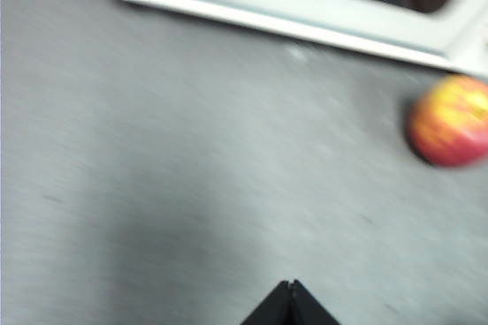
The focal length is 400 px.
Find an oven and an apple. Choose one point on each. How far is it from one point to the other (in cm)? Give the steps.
Oven: pixel (371, 31), depth ≈ 35.0 cm
Apple: pixel (460, 120), depth ≈ 32.2 cm
Difference in the image plane ≈ 10.6 cm
Depth difference = 35.0 - 32.2 = 2.8 cm
Total distance = √(difference in the image plane² + depth difference²) = √(10.6² + 2.8²) = 11.0 cm
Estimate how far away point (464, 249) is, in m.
0.340
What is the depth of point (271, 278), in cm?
27.0
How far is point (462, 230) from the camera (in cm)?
34.7
